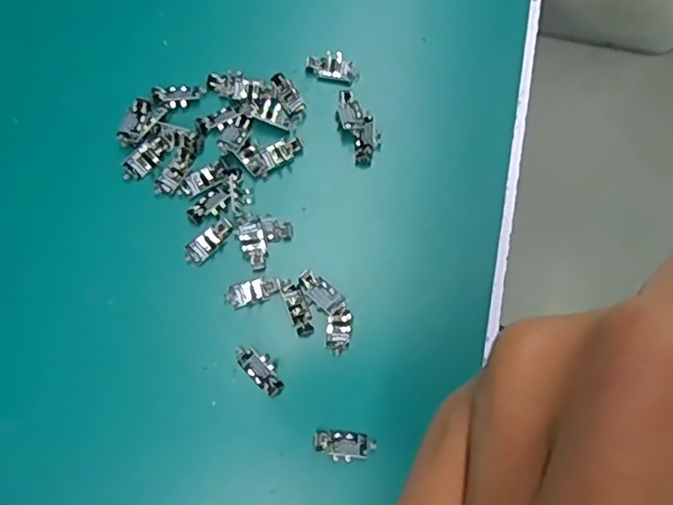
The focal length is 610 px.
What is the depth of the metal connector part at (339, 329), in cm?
27.9
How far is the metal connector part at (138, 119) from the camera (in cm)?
29.6
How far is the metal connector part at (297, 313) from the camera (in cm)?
27.8
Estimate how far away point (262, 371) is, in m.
0.27
